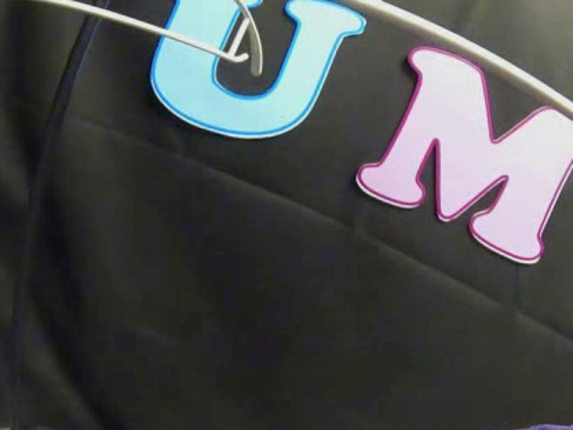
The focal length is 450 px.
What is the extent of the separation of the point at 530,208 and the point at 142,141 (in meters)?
0.62

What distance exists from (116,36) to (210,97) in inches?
8.96

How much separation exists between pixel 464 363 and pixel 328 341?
0.784ft

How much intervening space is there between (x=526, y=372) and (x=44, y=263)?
91.7 cm

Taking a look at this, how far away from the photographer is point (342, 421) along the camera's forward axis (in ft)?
2.35

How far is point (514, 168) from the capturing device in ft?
1.98

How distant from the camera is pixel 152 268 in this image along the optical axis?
0.72 meters

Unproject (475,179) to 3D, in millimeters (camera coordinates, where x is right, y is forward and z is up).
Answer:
(284, 619, 69)

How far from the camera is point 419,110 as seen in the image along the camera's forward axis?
610 millimetres

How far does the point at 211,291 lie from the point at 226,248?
90 millimetres

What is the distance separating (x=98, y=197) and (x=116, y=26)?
13.68 inches

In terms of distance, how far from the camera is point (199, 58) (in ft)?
2.11

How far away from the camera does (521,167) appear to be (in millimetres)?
600

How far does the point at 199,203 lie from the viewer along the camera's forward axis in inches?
27.06

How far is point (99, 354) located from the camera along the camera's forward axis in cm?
77.1

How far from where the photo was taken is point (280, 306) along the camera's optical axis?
2.319 feet

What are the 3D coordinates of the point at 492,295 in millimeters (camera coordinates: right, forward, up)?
(329, 634, -131)

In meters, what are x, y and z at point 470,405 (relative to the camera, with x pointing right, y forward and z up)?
(0.335, 0.659, -0.363)
